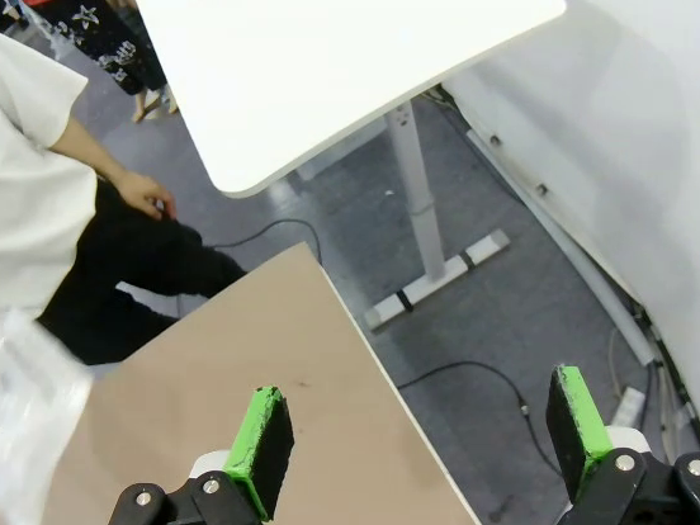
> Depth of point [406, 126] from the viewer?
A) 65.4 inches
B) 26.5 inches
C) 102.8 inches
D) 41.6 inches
B
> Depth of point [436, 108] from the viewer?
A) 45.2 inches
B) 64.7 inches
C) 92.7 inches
B
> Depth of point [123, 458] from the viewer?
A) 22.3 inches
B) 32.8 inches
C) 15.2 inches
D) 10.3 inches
C
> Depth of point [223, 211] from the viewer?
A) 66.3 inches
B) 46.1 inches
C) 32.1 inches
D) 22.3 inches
A
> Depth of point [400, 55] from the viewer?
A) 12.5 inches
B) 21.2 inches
B
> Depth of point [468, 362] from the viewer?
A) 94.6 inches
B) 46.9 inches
B
